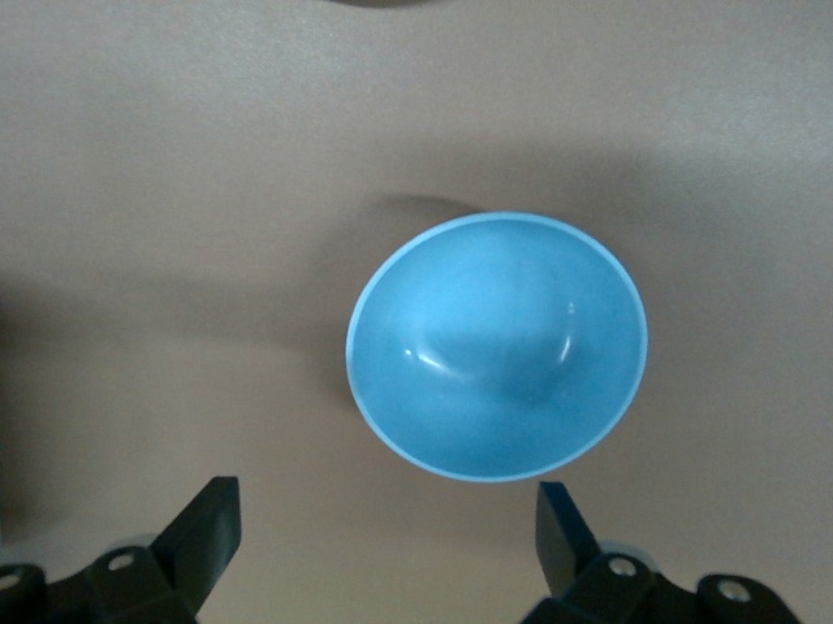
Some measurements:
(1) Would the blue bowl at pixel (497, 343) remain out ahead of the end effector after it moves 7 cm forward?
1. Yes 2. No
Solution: 1
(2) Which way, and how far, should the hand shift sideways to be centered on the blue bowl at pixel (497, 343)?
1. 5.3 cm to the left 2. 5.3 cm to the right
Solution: 2
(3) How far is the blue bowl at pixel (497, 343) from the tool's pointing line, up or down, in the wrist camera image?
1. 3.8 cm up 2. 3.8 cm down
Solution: 1
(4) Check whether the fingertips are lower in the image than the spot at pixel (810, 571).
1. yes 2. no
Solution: 2
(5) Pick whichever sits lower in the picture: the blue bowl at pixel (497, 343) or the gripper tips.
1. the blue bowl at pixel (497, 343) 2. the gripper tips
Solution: 2
